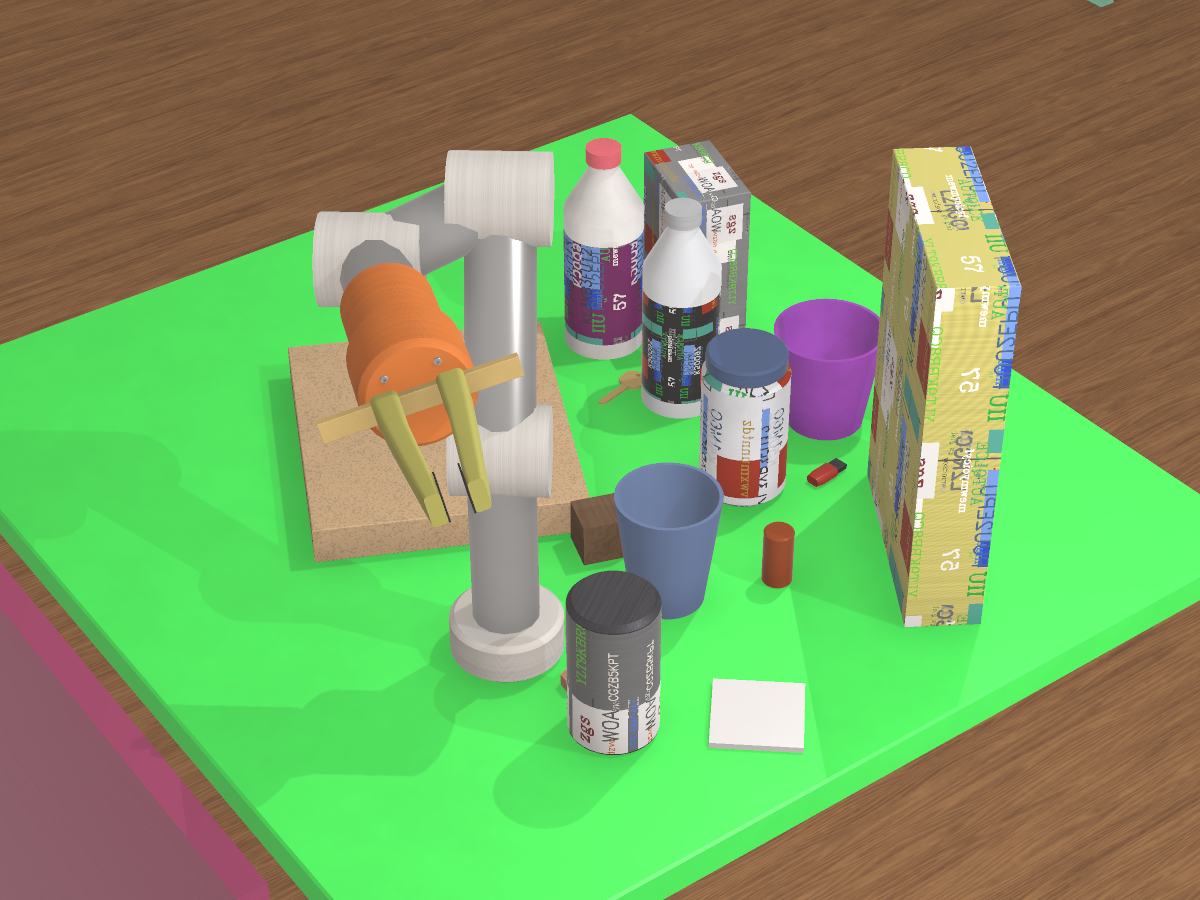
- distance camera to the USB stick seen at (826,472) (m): 1.97
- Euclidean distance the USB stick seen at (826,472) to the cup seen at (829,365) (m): 0.09
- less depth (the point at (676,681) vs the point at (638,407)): point at (676,681)
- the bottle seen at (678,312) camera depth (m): 1.98
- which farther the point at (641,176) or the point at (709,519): point at (641,176)
